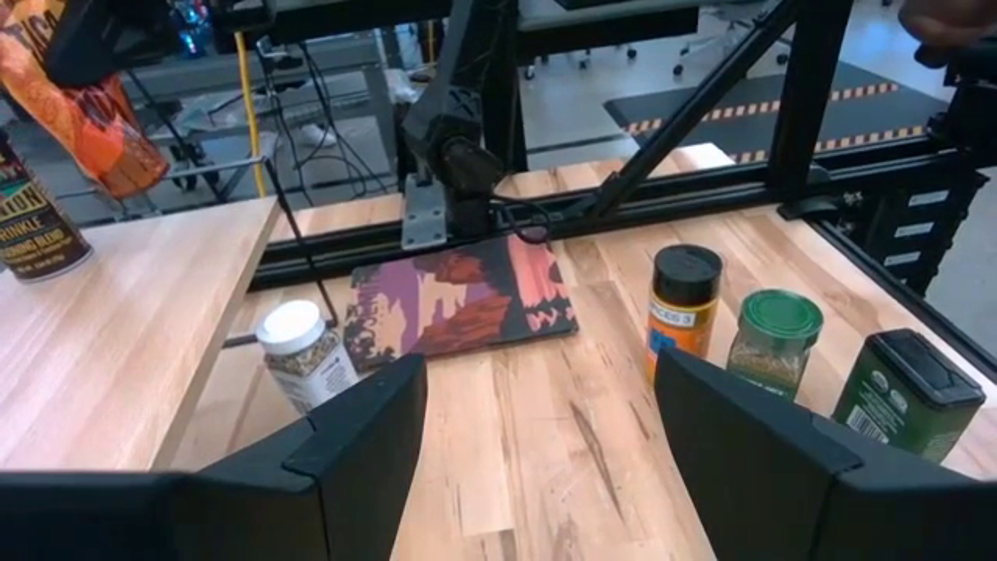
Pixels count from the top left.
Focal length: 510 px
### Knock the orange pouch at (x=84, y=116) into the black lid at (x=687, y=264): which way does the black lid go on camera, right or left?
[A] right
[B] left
[A] right

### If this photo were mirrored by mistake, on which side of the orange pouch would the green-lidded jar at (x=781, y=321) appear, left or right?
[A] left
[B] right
[A] left

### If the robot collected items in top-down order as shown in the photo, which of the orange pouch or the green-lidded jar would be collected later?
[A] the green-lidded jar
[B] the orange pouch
[A] the green-lidded jar

